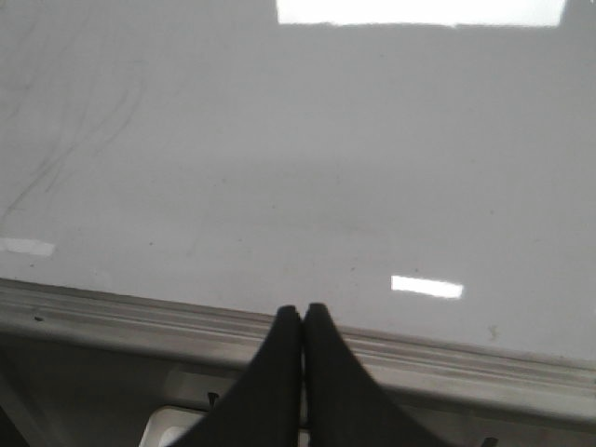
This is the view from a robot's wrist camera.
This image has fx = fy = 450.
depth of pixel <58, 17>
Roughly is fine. approx. 19 cm
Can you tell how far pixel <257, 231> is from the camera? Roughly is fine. approx. 17 cm
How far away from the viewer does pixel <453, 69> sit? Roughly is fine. approx. 17 cm
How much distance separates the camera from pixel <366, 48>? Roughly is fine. approx. 17 cm
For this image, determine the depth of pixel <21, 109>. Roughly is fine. approx. 19 cm
